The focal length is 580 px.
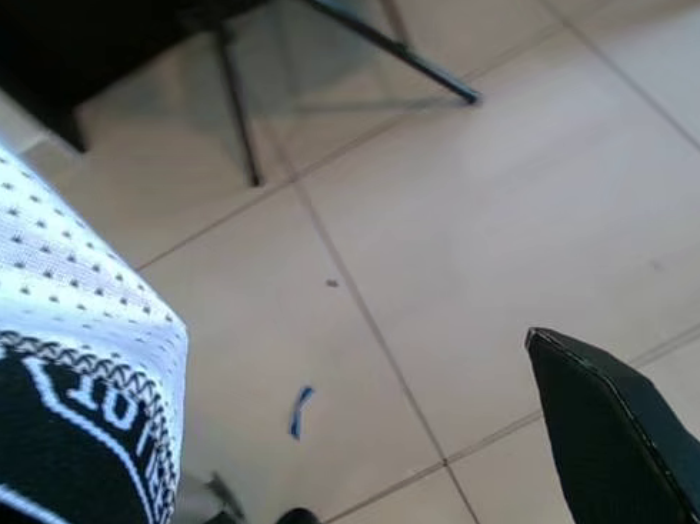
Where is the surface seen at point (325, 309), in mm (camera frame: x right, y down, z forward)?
(-40, 72, 899)

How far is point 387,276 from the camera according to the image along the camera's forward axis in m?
0.896

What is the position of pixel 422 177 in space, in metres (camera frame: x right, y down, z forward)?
(0.115, -0.138, 0.946)

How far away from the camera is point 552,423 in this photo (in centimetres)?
10.2

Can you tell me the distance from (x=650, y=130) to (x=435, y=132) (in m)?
0.319

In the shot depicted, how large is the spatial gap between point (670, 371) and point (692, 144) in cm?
34.3

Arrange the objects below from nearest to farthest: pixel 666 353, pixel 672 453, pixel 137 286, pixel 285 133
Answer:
pixel 672 453 < pixel 137 286 < pixel 666 353 < pixel 285 133

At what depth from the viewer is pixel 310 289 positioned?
917 mm

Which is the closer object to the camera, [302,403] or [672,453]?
[672,453]

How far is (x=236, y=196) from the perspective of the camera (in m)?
1.021

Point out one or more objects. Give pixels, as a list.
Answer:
- scarf (27, 360)

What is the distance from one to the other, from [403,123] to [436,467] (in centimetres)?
55.8

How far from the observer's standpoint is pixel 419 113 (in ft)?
3.264

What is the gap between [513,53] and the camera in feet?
3.257

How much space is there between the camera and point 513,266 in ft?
2.824

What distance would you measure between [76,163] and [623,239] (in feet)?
3.330

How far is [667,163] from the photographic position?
34.23 inches

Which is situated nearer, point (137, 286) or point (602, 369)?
point (602, 369)
